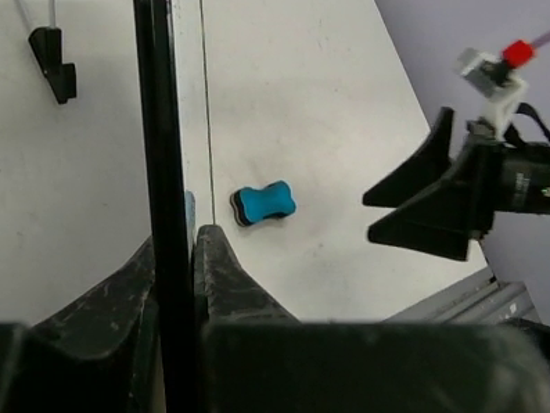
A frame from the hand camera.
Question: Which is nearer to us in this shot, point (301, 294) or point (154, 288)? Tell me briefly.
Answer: Point (154, 288), it seems.

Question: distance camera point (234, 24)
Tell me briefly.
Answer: Estimated at 66.2 cm.

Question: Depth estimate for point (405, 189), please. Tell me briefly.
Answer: Approximately 55.0 cm.

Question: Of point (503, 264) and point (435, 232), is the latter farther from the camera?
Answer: No

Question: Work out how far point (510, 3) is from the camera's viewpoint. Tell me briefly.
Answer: Looks like 81.5 cm.

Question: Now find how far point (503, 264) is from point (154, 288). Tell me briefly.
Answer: roughly 90.5 cm

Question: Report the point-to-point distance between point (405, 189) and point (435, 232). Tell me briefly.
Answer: Roughly 9.6 cm.

